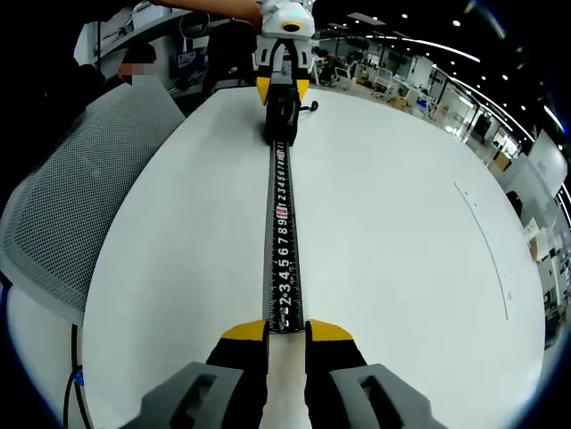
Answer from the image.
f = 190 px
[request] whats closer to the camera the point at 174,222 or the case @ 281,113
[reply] point at 174,222
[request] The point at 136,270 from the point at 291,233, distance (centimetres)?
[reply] 15.1
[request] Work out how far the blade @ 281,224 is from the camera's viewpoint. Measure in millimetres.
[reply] 164
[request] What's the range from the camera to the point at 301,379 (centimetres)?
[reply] 10.1
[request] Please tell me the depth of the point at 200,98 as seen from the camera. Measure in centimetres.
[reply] 77.1
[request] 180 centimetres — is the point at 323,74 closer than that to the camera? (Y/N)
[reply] N.
